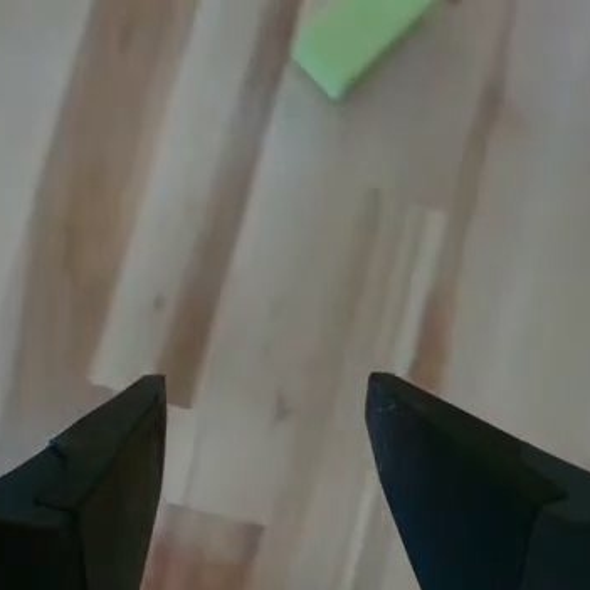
1. Looking at the wrist camera feed, what's the up/down separation between the yellow-green block at column 352, row 31 and the gripper's pointing line?
A) down by 3.5 in
B) up by 3.5 in
B
2. Left or right of the gripper: the yellow-green block at column 352, row 31?
A) right
B) left
A
3. How far forward until the jaws are level with the yellow-green block at column 352, row 31?
A) 12.2 in
B) 6.6 in
C) 41.1 in
D) 22.4 in
B
